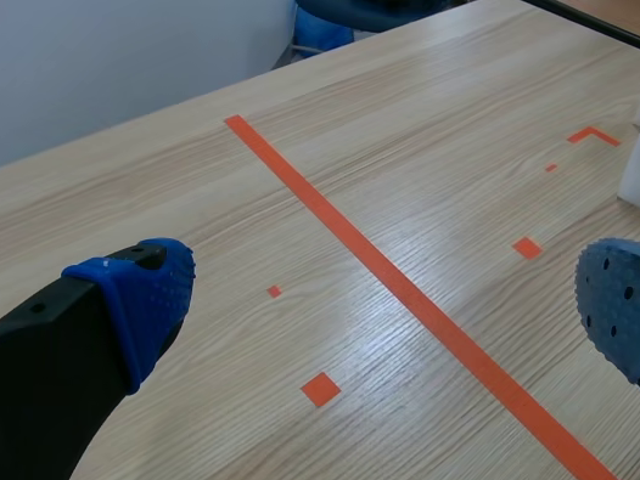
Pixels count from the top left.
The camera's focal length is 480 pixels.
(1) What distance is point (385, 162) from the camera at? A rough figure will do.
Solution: It's about 0.49 metres away.
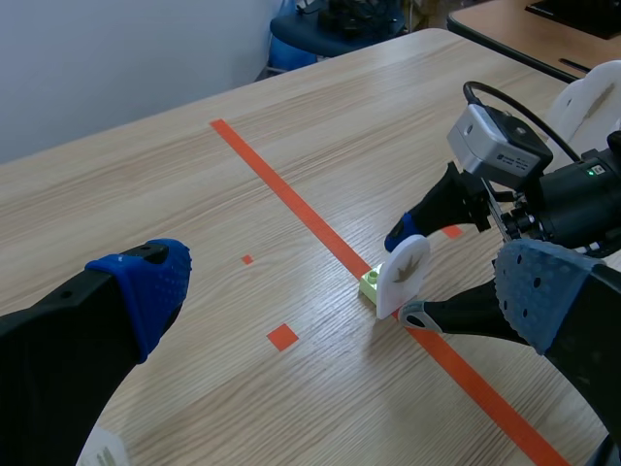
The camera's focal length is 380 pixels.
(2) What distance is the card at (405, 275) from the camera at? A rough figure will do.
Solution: It's about 0.30 metres away.
